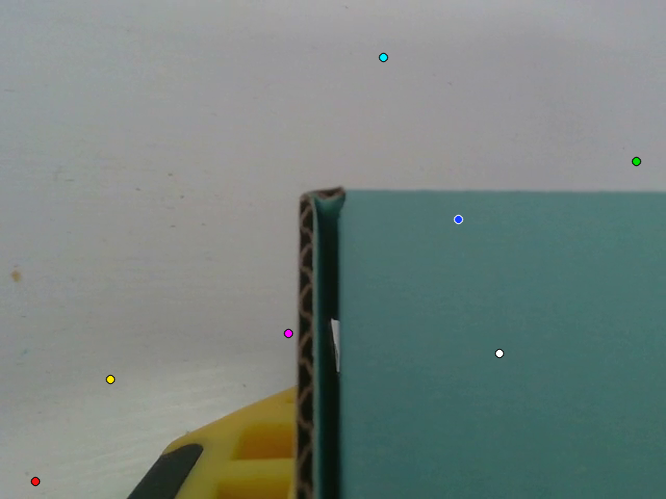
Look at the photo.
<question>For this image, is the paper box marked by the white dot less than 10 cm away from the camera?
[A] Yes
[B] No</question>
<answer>A</answer>
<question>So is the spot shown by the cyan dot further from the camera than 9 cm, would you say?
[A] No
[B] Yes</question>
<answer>B</answer>
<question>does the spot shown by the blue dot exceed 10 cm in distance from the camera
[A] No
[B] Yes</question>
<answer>A</answer>
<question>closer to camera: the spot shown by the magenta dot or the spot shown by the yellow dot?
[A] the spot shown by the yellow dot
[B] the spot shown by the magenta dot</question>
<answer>A</answer>
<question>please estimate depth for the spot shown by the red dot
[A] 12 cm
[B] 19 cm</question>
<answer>A</answer>
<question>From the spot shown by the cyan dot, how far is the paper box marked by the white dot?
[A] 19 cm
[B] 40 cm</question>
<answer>A</answer>
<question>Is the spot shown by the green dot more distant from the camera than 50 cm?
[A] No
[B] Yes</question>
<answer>A</answer>
